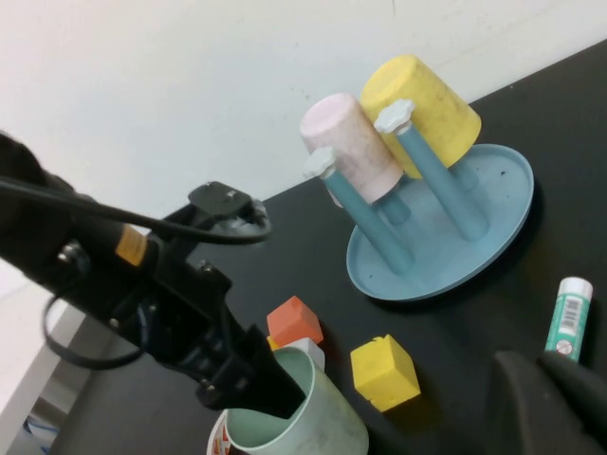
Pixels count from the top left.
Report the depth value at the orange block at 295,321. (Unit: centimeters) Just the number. 50.4
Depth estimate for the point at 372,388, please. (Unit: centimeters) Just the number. 39.7
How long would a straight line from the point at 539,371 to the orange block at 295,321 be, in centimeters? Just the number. 40.8
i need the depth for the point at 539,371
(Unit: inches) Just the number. 4.0
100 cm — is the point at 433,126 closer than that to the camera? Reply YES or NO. YES.
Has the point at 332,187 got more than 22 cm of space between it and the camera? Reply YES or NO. YES.
